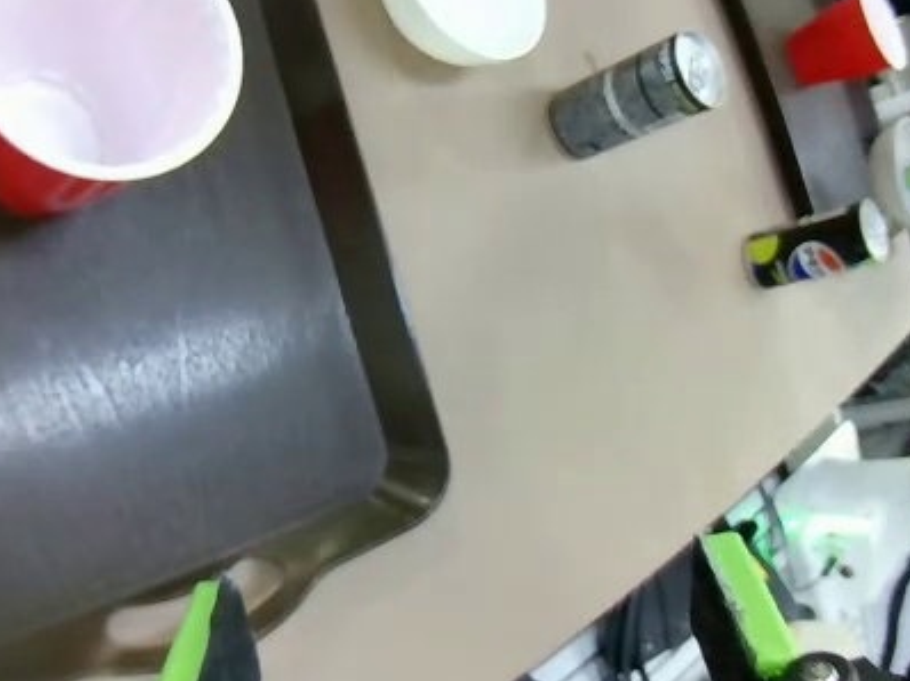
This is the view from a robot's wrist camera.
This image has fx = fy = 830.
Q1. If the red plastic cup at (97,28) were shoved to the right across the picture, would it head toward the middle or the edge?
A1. the middle

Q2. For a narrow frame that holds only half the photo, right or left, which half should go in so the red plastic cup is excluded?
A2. right

